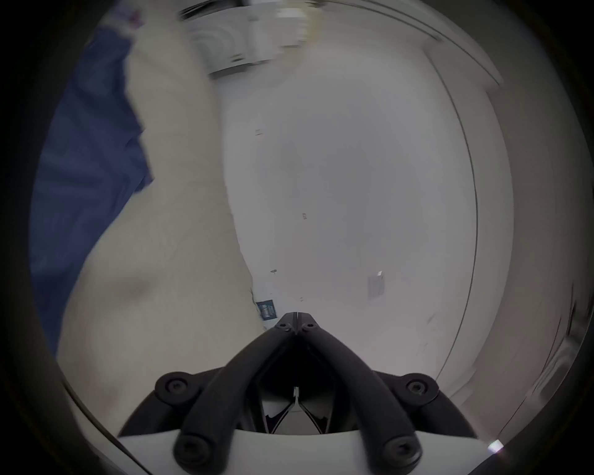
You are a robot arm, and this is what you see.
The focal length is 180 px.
When you look at this photo, can you tell me which of the two, the point at (257, 322) or the point at (443, 290), is positioned farther away from the camera that took it? Tell me briefly.
the point at (443, 290)

whats closer to the camera the point at (155, 309) or the point at (415, 324)
Answer in a sentence.
The nearer one is the point at (155, 309).

How far into the scene is the point at (183, 363), counting from the camera (mm)? Answer in a sentence.
The depth is 293 mm.

Range to the point at (241, 164) (mm)? Tell me briefly.
Somewhere near 1069 mm.

Please report the distance between the lens and the point at (288, 172). [mm] Answer in a sentence.
Its depth is about 1119 mm.

how far is the point at (257, 322) from the point at (443, 290) in real life
[mm] Tell me briefly.
Just about 2017 mm.

